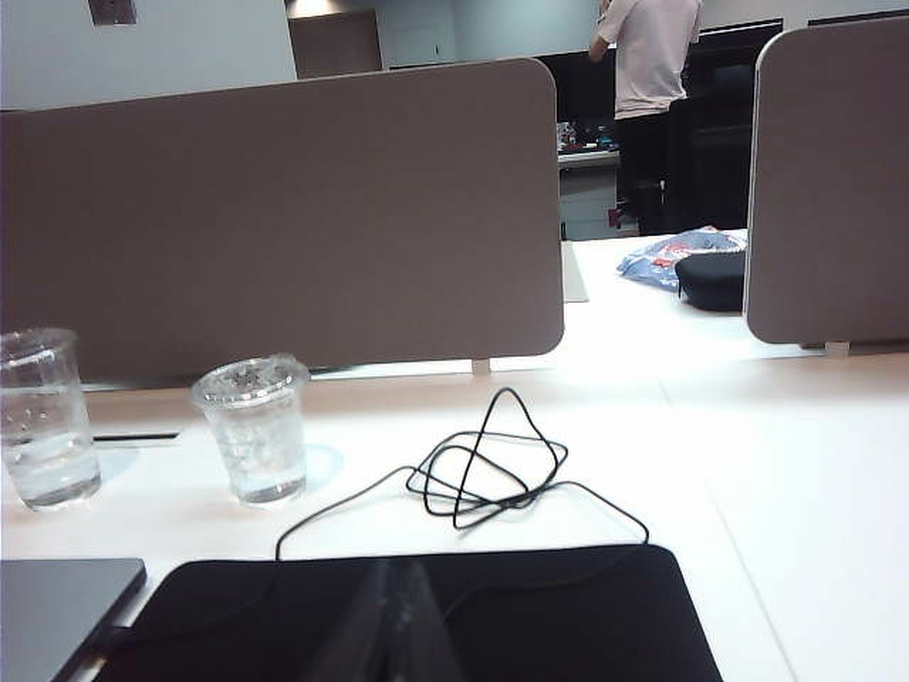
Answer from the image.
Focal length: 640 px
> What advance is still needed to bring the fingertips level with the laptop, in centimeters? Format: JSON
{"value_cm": 20.6}
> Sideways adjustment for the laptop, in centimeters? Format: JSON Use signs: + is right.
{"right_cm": -26.1}
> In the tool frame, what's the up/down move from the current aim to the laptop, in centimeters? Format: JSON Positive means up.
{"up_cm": -29.2}
